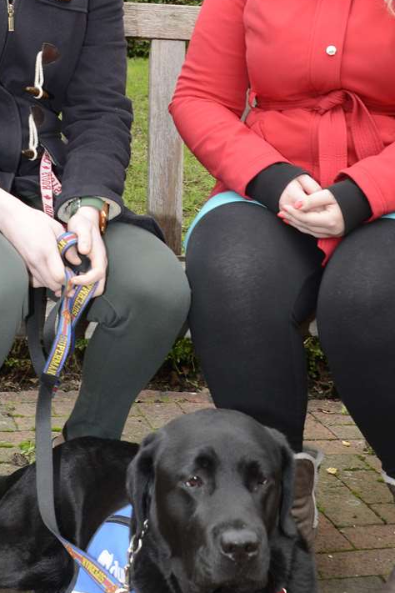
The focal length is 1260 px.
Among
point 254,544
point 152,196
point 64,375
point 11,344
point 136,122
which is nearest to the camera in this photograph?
point 254,544

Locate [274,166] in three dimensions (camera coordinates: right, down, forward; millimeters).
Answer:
(193, -325, 3148)

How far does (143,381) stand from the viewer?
10.7 ft

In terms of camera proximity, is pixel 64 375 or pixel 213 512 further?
pixel 64 375

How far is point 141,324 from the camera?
3.13 m

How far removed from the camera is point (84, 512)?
9.85 feet

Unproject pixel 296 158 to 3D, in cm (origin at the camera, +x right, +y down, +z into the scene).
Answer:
(25, -36, 325)

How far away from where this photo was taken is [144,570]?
8.87 ft

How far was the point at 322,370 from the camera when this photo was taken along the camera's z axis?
15.6ft

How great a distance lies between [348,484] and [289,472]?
1298mm

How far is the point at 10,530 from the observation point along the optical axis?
3.09 meters

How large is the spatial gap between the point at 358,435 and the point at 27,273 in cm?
176

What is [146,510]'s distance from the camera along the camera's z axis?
106 inches

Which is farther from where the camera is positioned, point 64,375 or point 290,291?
point 64,375

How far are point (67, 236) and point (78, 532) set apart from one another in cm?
70

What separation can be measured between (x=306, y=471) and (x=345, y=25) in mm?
1120

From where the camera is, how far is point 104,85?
134 inches

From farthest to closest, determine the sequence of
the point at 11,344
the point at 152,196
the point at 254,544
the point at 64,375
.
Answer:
the point at 64,375 → the point at 152,196 → the point at 11,344 → the point at 254,544

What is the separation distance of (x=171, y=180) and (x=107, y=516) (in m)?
1.34

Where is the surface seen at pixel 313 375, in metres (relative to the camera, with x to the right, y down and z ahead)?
(0.43, 0.29, 4.71)

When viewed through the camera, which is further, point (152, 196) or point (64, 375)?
point (64, 375)

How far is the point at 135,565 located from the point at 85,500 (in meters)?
0.34

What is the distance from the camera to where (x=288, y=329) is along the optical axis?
9.93 feet
